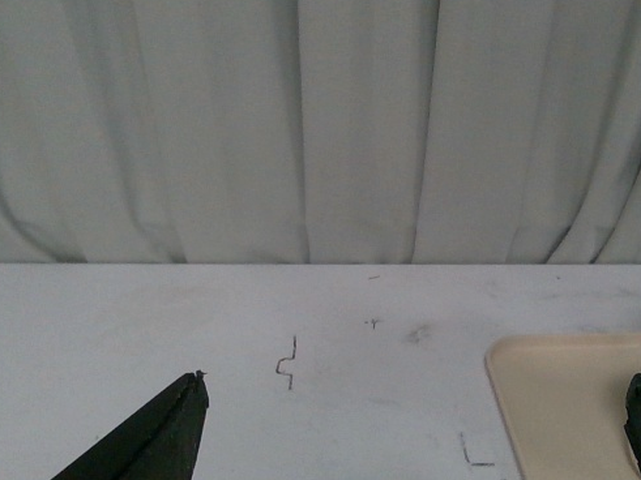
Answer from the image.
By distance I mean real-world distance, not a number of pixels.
point-to-point distance pixel x=217, y=64–pixel x=178, y=151 - 10 centimetres.
pixel x=178, y=151 depth value - 52 centimetres.
pixel x=225, y=1 camera depth - 45 centimetres.
farther from viewpoint pixel x=9, y=236 vs pixel x=217, y=64 - Pixel x=9, y=236.
